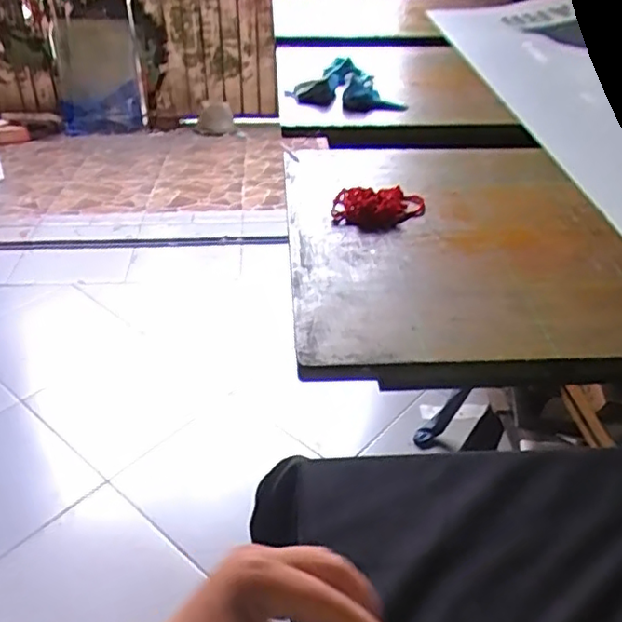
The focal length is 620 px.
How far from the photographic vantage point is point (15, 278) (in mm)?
2130

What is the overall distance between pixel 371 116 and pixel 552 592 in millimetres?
696

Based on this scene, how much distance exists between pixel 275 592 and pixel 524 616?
0.476ft

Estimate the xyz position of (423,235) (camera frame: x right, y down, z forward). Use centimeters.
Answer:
(10.9, -7.4, 60.5)

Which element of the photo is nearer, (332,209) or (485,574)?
(485,574)

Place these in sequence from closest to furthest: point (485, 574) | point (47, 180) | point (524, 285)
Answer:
point (485, 574), point (524, 285), point (47, 180)

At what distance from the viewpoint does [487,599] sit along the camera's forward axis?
12.58 inches

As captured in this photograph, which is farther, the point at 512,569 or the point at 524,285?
the point at 524,285

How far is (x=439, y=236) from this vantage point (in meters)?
0.601

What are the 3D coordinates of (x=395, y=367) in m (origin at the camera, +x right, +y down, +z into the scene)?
(0.064, 0.043, 0.471)

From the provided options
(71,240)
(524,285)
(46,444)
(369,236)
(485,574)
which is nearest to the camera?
(485,574)

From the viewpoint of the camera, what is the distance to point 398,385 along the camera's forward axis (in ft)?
1.622

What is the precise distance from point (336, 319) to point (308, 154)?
0.326 meters

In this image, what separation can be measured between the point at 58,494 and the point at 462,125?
1.196 m

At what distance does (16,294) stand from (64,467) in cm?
80.6

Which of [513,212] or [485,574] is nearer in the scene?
[485,574]

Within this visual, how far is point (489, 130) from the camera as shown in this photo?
842 mm

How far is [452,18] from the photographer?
1278 millimetres

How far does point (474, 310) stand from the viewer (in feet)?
1.696

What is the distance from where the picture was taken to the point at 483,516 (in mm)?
355

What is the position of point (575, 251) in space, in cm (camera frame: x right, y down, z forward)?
(25.1, -5.6, 59.1)

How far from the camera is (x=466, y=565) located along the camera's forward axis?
1.090 ft

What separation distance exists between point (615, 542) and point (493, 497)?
68 mm
